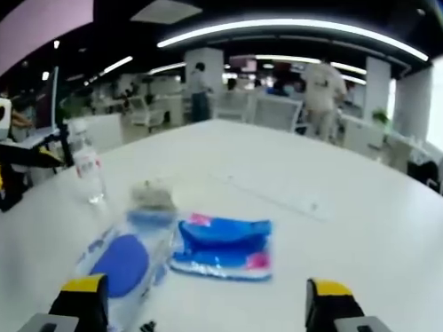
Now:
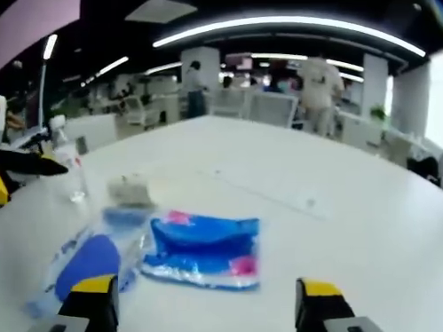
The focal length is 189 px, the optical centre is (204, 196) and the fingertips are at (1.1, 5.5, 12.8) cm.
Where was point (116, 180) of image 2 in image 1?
[139, 185]
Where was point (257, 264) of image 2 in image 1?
[270, 258]
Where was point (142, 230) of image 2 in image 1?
[169, 230]
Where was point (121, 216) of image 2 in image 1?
[146, 217]
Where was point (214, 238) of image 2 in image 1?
[233, 238]
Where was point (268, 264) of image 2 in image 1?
[278, 260]
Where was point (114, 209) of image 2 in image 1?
[137, 211]
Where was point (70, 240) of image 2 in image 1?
[97, 239]
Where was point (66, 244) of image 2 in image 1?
[92, 243]
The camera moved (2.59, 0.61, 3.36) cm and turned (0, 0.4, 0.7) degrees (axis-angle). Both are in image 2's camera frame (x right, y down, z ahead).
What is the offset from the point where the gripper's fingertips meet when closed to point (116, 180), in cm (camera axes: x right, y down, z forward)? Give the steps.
Same point in image 1: (139, 185)
Lens distortion: too large to triangulate
Depth by eye ≈ 28.0 cm
Right of the camera ≈ -14.2 cm
Down from the camera ≈ -2.6 cm
From the fingertips = (right, down, depth) - fingertips = (-14.2, -2.6, 28.0) - (1.1, 5.5, 12.8) = (-15.3, -8.1, 15.2) cm
Between the fingers? no
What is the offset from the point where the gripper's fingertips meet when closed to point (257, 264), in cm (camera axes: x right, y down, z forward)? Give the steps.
Same point in image 1: (270, 258)
Lens distortion: too large to triangulate
Depth by eye ≈ 19.5 cm
Right of the camera ≈ 5.9 cm
Down from the camera ≈ 7.5 cm
From the fingertips = (right, down, depth) - fingertips = (5.9, 7.5, 19.5) - (1.1, 5.5, 12.8) = (4.8, 2.0, 6.7) cm
Between the fingers? no
